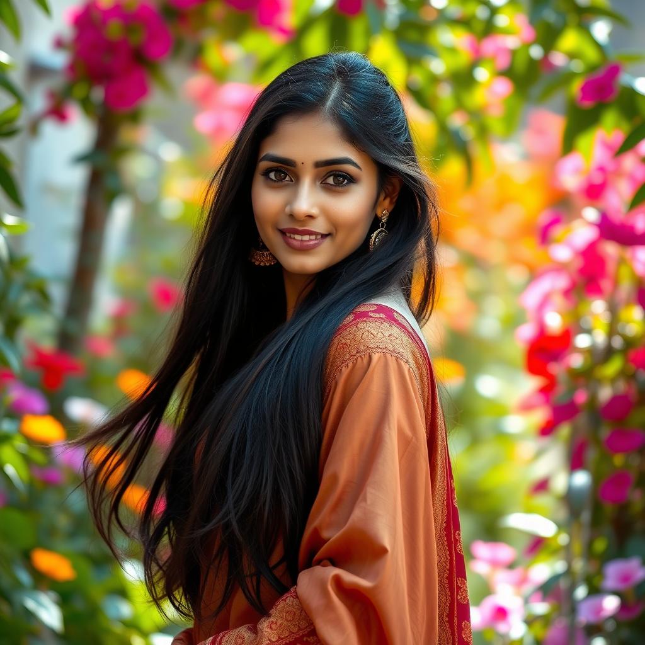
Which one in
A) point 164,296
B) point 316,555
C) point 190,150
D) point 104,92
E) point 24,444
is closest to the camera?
point 316,555

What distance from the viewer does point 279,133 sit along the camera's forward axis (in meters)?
2.90

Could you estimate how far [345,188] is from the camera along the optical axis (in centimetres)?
285

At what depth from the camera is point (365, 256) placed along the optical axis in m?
2.96

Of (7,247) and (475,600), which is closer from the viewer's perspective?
(7,247)

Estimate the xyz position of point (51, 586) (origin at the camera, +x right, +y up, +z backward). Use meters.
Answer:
(-0.68, -0.67, -4.82)

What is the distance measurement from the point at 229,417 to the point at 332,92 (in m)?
0.51

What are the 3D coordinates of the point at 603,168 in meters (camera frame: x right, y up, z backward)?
(0.73, 0.40, -5.00)

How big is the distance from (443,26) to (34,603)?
6.88 feet

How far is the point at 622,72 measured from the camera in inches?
174

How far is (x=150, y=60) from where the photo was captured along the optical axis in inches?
230

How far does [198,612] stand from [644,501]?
6.00ft

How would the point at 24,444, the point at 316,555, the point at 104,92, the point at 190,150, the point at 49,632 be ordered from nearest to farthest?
the point at 316,555 < the point at 24,444 < the point at 49,632 < the point at 104,92 < the point at 190,150

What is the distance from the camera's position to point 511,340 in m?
8.13

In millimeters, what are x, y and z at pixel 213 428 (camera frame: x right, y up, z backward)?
(-167, -161, -2914)

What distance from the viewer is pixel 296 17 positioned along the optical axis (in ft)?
16.1

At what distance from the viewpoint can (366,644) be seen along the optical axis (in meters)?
2.44

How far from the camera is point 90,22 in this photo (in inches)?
225

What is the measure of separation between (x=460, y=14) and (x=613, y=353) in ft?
3.72

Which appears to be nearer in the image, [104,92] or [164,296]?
[104,92]

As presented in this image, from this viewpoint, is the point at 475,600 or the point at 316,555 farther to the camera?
the point at 475,600

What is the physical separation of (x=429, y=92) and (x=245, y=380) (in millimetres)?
2500

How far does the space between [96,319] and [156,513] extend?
5.38m
